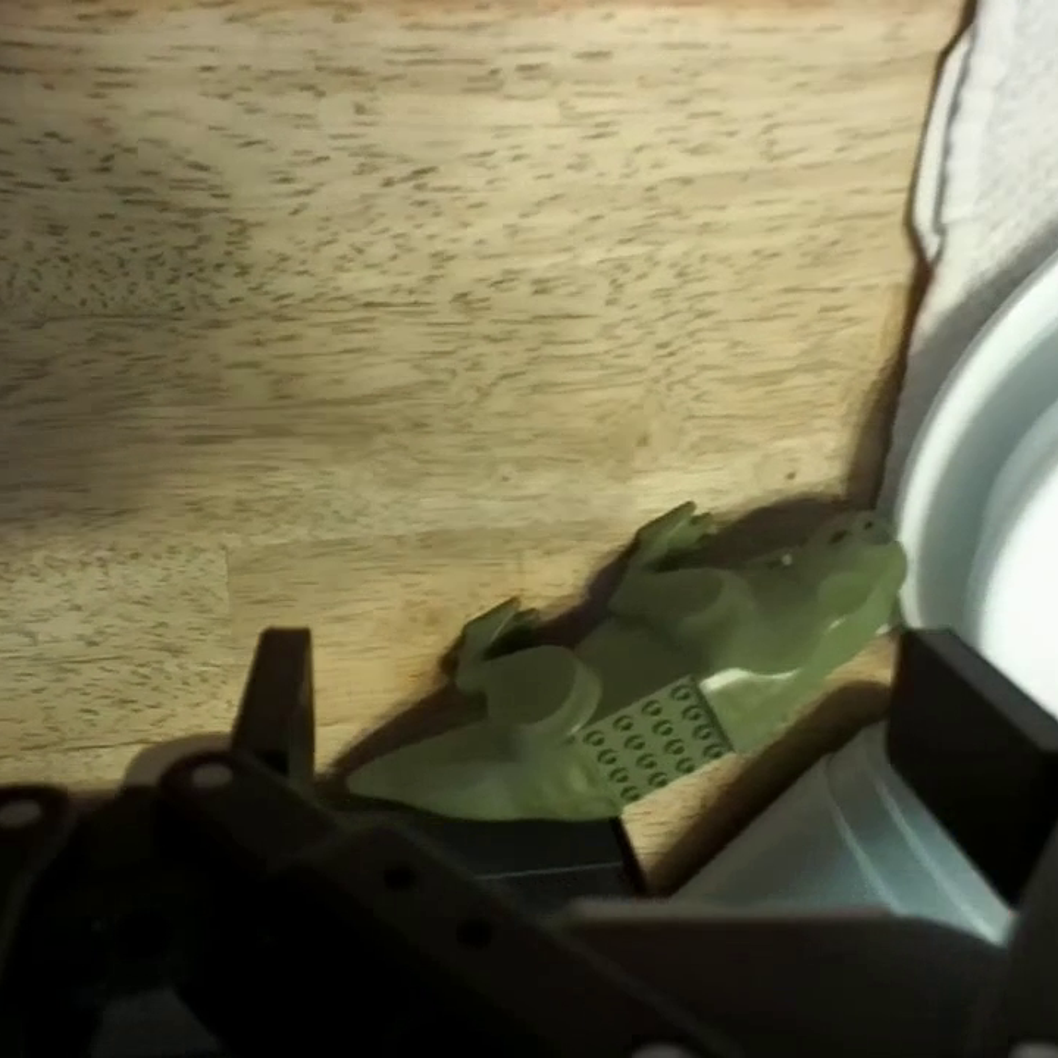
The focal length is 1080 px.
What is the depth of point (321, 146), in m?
0.237
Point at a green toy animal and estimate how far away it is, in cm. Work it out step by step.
Position in the image: (681, 685)
Edge pixels: (401, 801), (889, 532)
Size in the image = √((889 - 401)² + (801 - 532)²) = 557 px
Physical size ≈ 15.1 cm
Distance = focal length × physical size / size in the image = 1080 × 15.1 / 557 = 29.3 cm
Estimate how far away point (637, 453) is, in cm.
29.3
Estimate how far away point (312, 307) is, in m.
0.255
